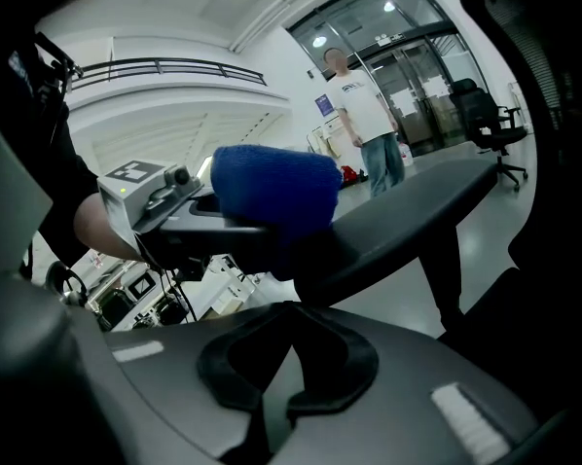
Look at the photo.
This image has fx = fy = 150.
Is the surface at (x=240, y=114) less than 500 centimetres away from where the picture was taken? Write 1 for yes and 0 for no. 1
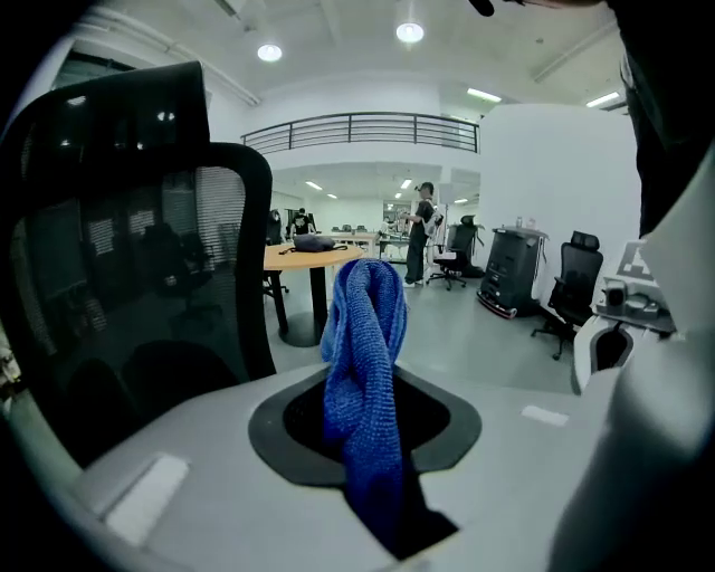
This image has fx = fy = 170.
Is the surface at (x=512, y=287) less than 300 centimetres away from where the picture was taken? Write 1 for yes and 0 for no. 1
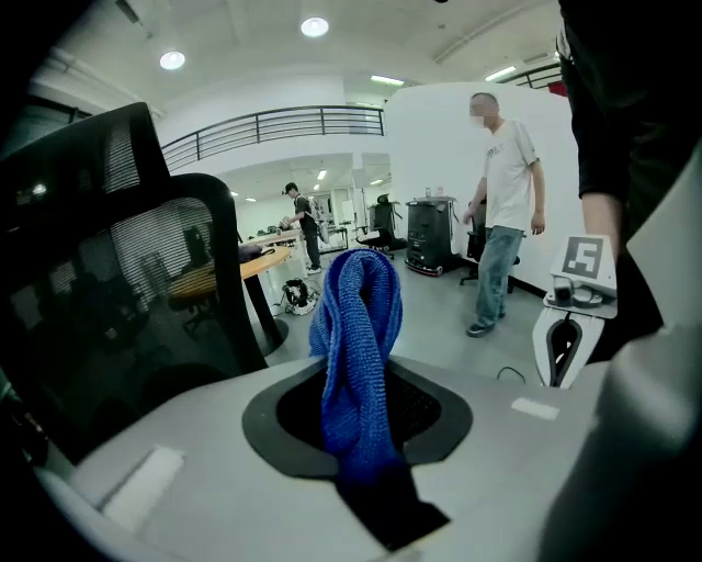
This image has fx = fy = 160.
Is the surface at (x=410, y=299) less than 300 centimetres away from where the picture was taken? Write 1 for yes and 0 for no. 1
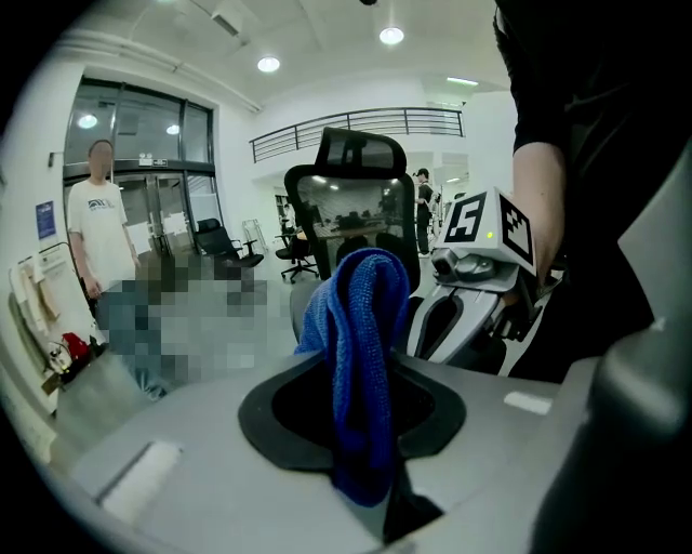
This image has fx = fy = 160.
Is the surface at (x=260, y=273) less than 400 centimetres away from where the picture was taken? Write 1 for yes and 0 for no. 1
